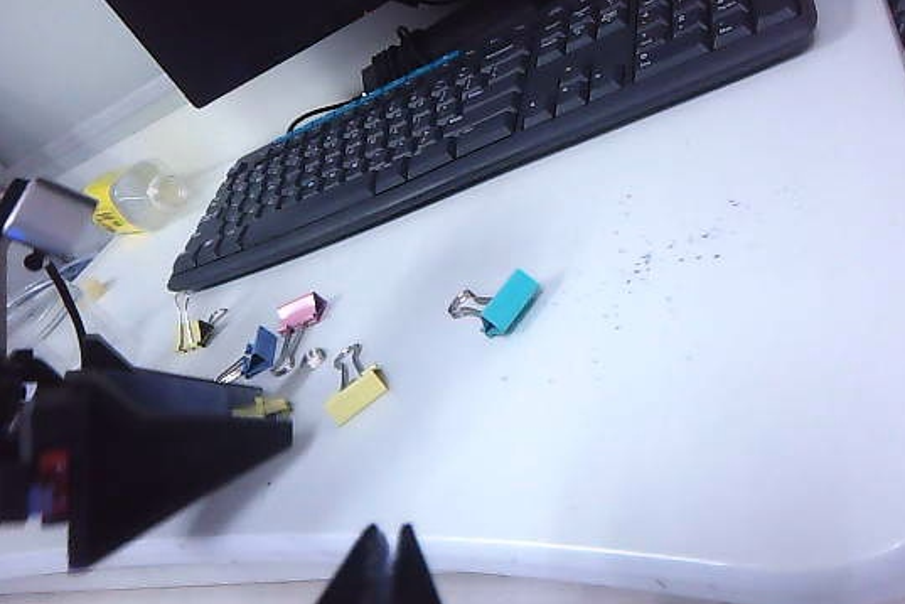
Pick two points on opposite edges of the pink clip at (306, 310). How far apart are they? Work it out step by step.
Physical size ≈ 2.7 cm
Endpoints: (278, 323), (324, 302)
Apparent size = √((324 - 278)² + (323 - 302)²) = 51 px
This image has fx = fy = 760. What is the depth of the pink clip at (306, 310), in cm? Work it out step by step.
Depth = focal length × physical size / apparent size = 760 × 2.7 / 51 = 40.2 cm
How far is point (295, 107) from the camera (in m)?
0.735
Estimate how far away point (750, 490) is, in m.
0.195
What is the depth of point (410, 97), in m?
0.507
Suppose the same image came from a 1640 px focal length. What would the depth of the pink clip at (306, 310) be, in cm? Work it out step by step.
Depth = focal length × physical size / apparent size = 1640 × 2.7 / 51 = 86.8 cm
